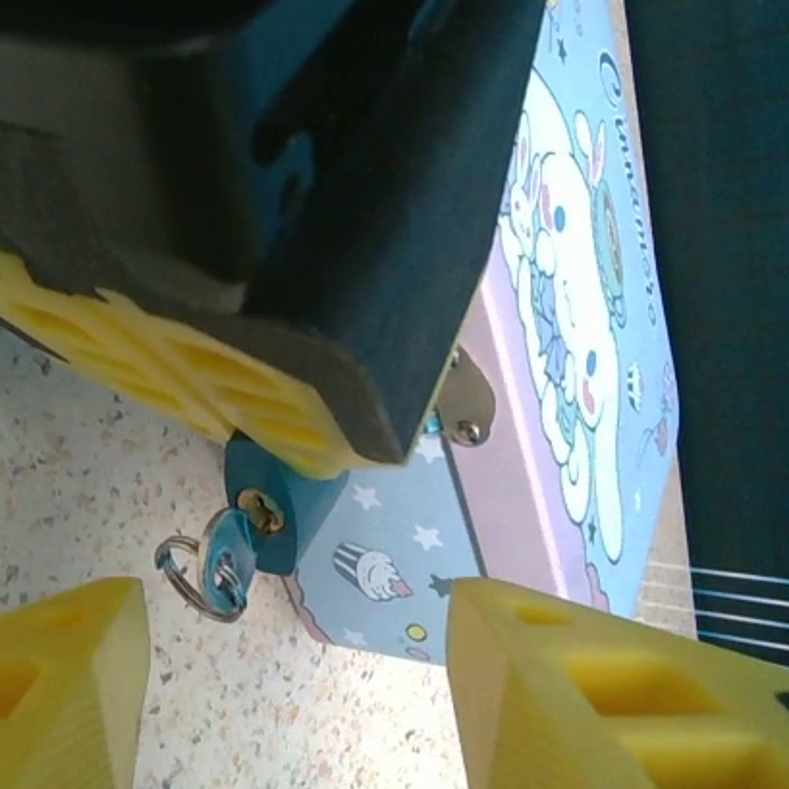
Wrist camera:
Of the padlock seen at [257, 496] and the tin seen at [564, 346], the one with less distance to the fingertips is the padlock.
